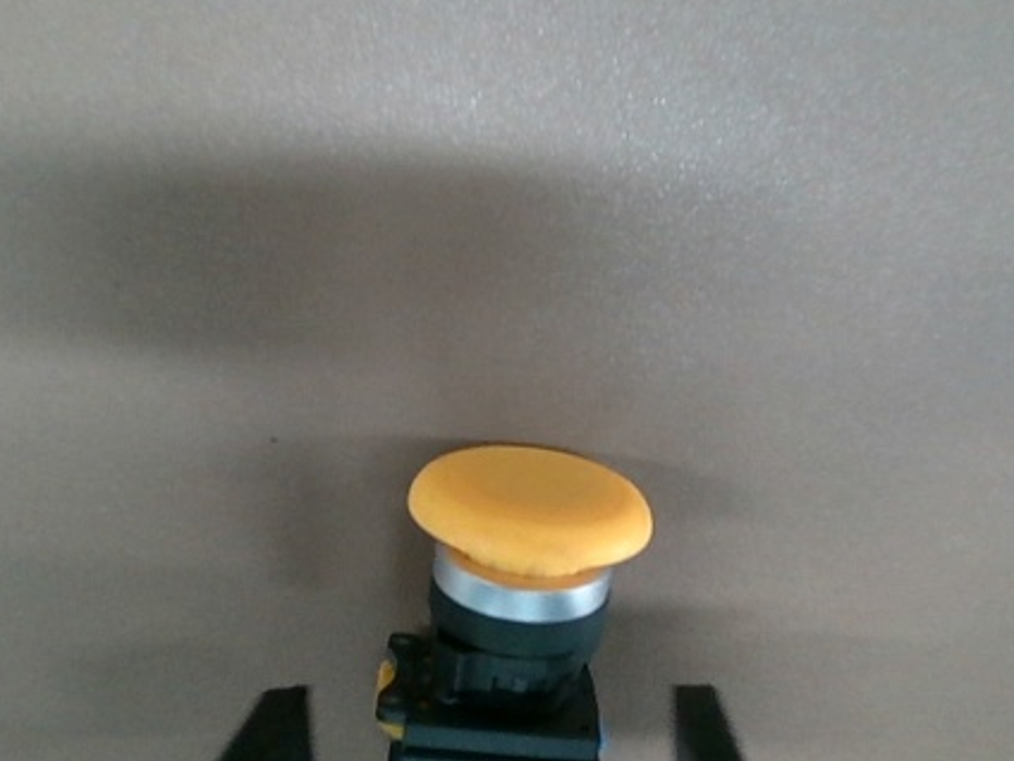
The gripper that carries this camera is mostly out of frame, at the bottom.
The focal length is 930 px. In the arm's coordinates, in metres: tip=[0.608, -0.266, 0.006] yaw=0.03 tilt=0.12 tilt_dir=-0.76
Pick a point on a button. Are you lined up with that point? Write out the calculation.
Button: at (510, 659)
Going straight down, the gripper lands at: (490, 726)
Gap right in the picture ≈ 0.004 m
Gap up in the picture ≈ 0.020 m
Picture right, in the arm's axes = (cos(yaw), sin(yaw)) = (cos(0.03), sin(0.03)) = (1.000, 0.030)
Picture up, in the arm's axes = (-sin(yaw), cos(yaw)) = (-0.030, 1.000)
Move = gap right × picture right + gap up × picture up = 0.004 × (1.000, 0.030) + 0.020 × (-0.030, 1.000) = (0.003, 0.020) m
New position = tip + move = (0.608, -0.266) + (0.003, 0.020) = (0.611, -0.246) m
Length of the move = √(0.003² + 0.020²) = 0.02022 m
Lined up (within 0.02 m)? 0.02022 ≥ 0.02, so no
